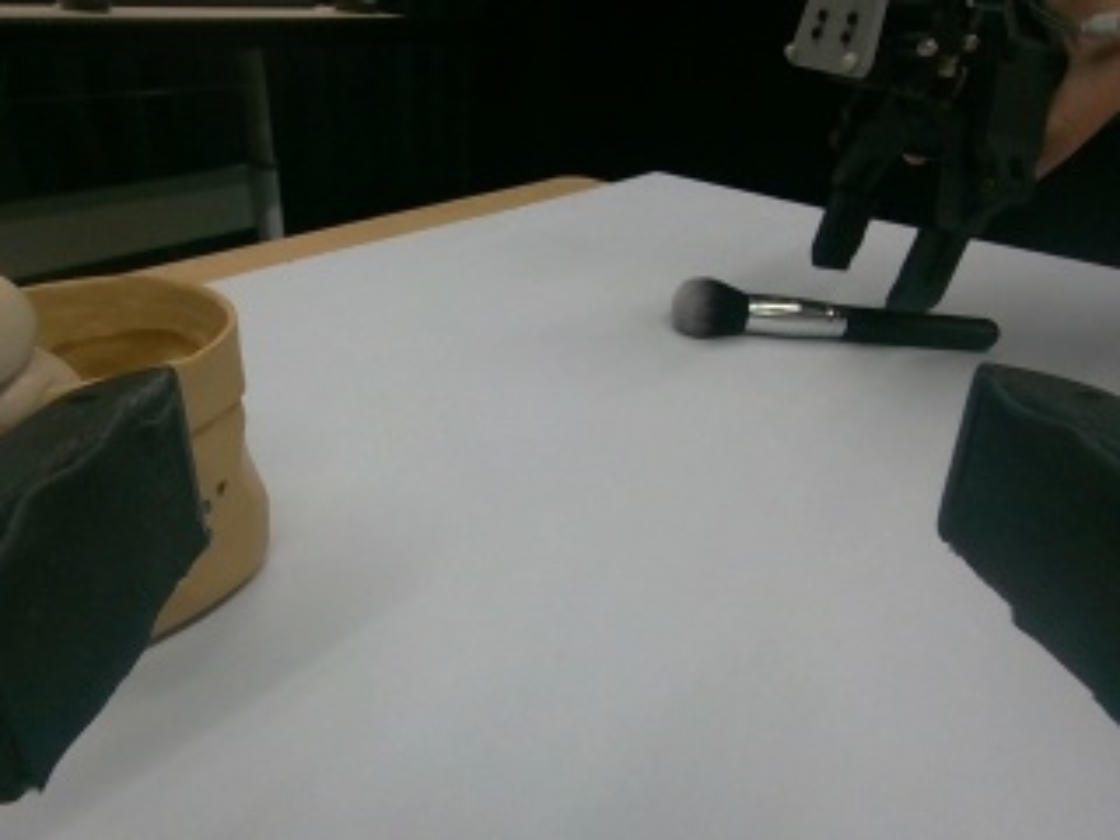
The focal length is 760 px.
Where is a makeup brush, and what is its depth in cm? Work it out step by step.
Pixel: (715, 309)
Endpoints: (673, 306), (988, 320)
Size in the image = √((988 - 673)² + (320 - 306)²) = 315 px
Actual size ≈ 16.4 cm
Distance = focal length · actual size / size in the image = 760 · 16.4 / 315 = 39.6 cm
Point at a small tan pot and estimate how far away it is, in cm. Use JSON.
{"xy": [124, 323], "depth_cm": 21.6}
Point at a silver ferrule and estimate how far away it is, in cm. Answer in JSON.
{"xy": [782, 316], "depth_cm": 38.6}
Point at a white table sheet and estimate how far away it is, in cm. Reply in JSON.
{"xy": [614, 621], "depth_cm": 21.4}
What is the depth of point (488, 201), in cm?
66.5
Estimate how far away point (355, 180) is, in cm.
256.3
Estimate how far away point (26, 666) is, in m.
0.06
